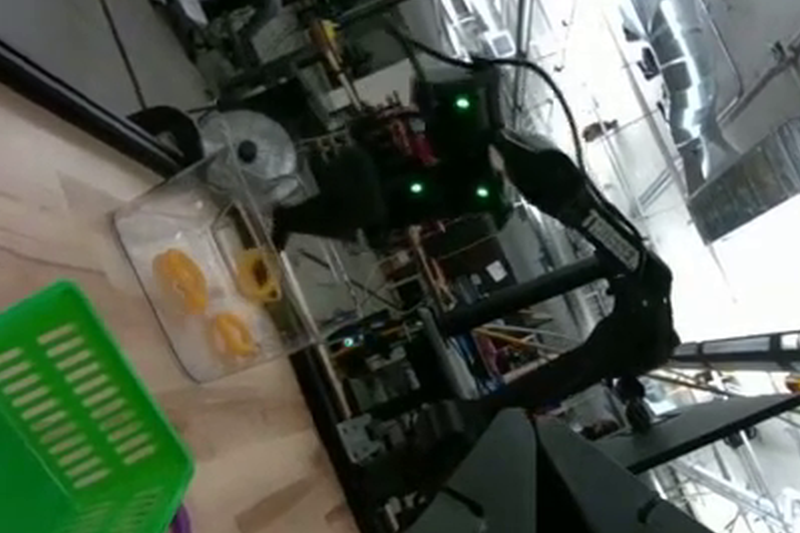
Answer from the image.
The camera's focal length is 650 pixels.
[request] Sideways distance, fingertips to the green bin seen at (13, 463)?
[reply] 23.3 cm to the left.
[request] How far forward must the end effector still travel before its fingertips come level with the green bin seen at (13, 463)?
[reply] Approximately 16.9 cm.
